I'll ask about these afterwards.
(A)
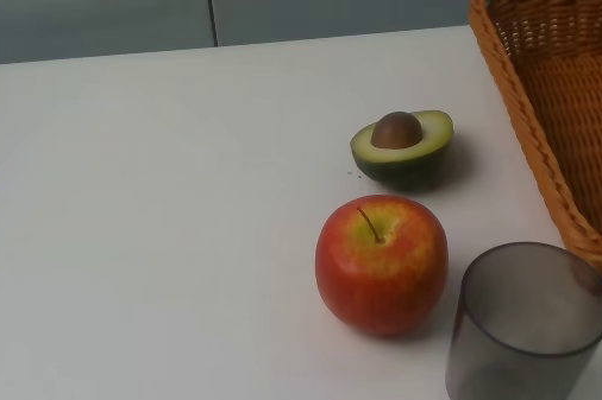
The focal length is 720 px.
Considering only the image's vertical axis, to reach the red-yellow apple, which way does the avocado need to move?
Down.
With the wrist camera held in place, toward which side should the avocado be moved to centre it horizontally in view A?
Left.
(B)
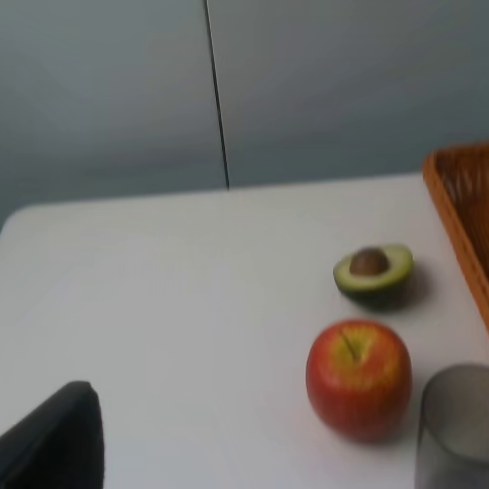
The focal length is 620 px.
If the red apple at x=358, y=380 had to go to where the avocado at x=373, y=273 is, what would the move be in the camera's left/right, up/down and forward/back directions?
Right: 1 in / up: 3 in / forward: 4 in.
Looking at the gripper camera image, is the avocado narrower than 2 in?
No.
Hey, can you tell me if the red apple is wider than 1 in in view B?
Yes.
